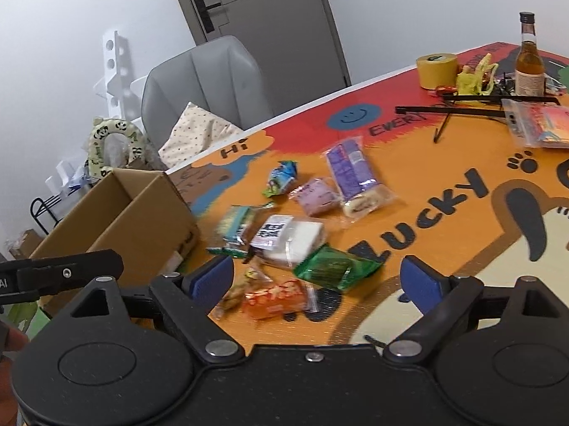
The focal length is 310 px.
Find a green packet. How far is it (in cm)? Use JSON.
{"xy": [335, 266], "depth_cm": 24.4}
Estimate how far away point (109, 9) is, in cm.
137.1
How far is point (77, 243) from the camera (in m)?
0.340
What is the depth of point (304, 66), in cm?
199.3
